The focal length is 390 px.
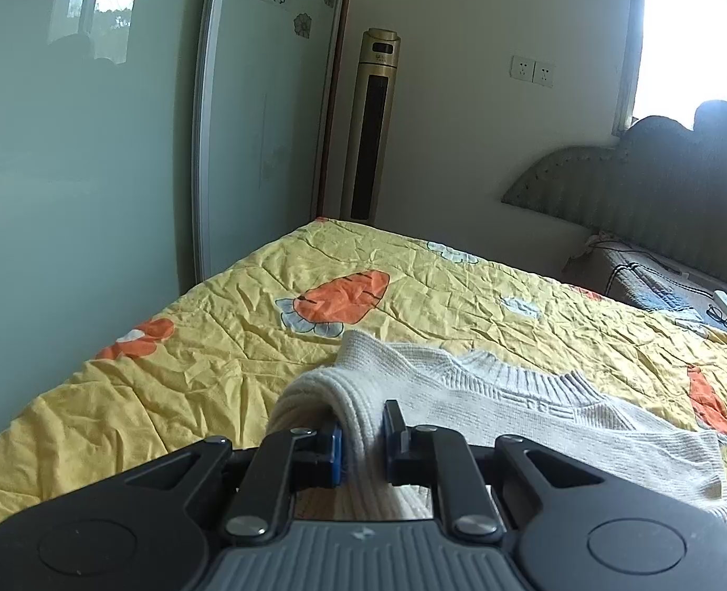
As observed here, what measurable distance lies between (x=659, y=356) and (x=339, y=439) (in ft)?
2.150

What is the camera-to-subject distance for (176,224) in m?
0.870

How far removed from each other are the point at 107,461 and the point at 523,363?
454 millimetres

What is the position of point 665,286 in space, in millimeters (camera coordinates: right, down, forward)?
(870, -39, 883)

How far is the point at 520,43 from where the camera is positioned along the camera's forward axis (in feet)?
3.851

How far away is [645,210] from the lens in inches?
48.68

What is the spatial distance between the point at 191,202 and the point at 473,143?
40.72 inches

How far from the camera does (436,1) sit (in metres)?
1.180

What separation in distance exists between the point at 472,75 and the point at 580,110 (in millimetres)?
436

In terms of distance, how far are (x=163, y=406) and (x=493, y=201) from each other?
1404 mm

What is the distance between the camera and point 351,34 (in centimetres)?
131.3

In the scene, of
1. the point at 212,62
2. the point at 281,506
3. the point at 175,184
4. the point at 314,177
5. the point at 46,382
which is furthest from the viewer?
the point at 314,177

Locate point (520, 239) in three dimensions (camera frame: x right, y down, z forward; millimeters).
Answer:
(623, -228, 1460)

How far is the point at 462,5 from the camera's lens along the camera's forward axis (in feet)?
3.824

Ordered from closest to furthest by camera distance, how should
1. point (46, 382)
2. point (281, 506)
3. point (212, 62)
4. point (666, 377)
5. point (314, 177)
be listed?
point (281, 506)
point (666, 377)
point (46, 382)
point (212, 62)
point (314, 177)

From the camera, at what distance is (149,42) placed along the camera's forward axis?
1.896ft

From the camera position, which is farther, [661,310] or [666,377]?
[661,310]

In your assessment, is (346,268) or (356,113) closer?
(346,268)

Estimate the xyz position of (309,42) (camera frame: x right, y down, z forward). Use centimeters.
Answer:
(-18.5, -88.3, 115.4)

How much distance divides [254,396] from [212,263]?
0.769 m

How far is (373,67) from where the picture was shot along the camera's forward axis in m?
1.159

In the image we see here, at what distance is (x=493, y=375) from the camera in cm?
40.8
